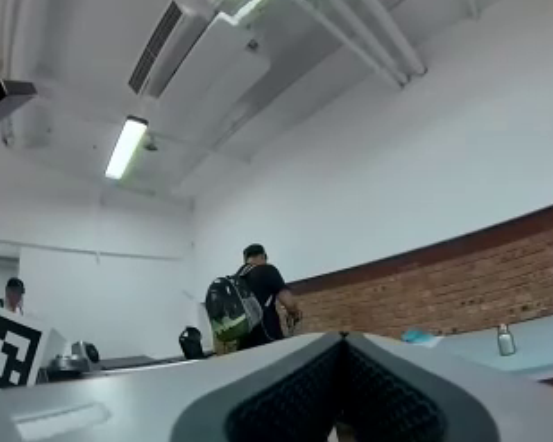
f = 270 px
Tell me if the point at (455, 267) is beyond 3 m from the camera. No
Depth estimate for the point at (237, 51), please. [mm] Approximately 1582 mm
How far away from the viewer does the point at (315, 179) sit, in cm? Approximately 249.3 cm
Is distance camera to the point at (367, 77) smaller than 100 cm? No
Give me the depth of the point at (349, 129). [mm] Approximately 2238 mm
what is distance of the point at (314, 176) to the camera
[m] Approximately 2.512 m
